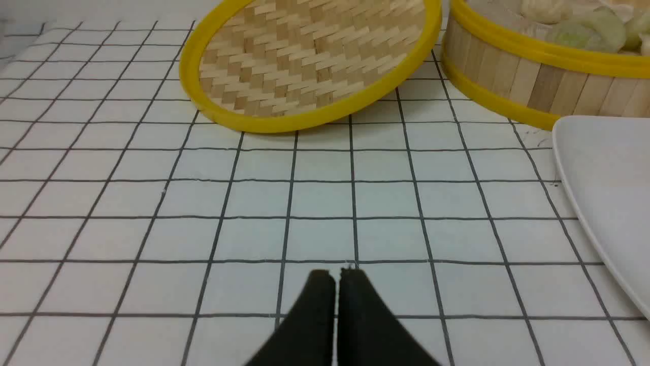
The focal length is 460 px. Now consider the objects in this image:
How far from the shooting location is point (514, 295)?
0.902ft

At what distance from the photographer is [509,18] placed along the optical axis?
19.08 inches

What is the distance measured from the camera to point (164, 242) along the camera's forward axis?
12.12 inches

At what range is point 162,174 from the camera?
360 millimetres

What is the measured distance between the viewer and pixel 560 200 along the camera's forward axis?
1.103 ft

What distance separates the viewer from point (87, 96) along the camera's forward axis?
44.8cm

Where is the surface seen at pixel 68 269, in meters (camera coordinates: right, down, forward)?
(-0.163, 0.051, 0.291)

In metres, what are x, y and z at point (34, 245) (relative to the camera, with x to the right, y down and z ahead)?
(-0.194, 0.038, 0.306)

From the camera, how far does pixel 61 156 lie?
0.378 metres

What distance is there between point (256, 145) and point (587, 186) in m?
0.257

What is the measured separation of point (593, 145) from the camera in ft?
1.183

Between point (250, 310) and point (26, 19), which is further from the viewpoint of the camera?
point (26, 19)

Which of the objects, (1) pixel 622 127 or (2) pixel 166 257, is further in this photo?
(1) pixel 622 127

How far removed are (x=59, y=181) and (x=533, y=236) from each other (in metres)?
0.350

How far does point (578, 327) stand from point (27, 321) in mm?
313

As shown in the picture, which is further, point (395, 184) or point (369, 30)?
point (369, 30)

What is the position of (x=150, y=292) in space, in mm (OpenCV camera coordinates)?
(-107, 63, 278)

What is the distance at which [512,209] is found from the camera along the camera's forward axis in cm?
32.9

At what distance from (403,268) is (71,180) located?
0.854 ft

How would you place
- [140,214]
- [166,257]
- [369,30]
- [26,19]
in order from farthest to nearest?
1. [26,19]
2. [369,30]
3. [140,214]
4. [166,257]

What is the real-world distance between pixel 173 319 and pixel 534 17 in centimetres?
46.1

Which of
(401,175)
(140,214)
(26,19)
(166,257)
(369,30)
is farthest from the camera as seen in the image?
(26,19)

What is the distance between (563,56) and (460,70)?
9.8 centimetres
